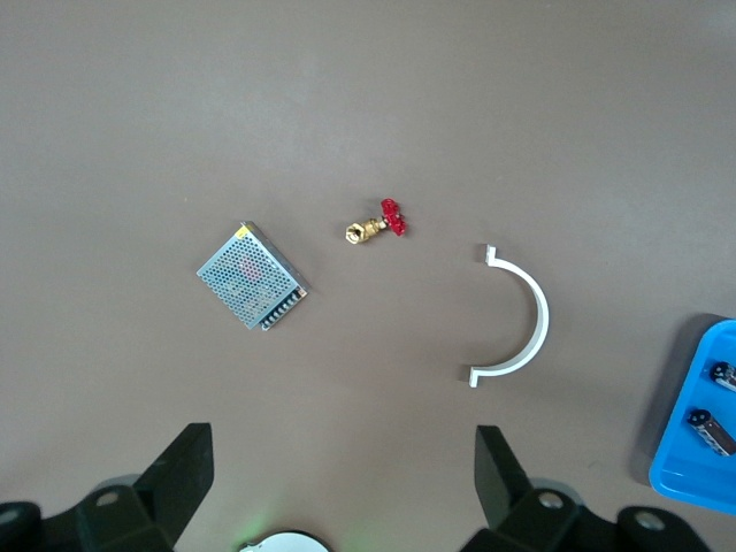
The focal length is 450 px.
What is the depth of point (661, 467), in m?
0.605
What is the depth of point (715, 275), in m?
0.585
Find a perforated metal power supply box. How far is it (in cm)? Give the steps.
Position in the image: (248, 275)
Edge pixels: (222, 246), (285, 313)
Size in the image = √((285 − 222)² + (313 − 246)²) = 92 px
Physical size ≈ 12.6 cm
Depth = focal length × physical size / size in the image = 450 × 12.6 / 92 = 61.6 cm
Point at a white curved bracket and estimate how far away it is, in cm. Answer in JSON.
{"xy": [527, 353], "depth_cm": 60.9}
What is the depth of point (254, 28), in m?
0.587
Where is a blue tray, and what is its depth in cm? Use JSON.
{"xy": [688, 472], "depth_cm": 63.7}
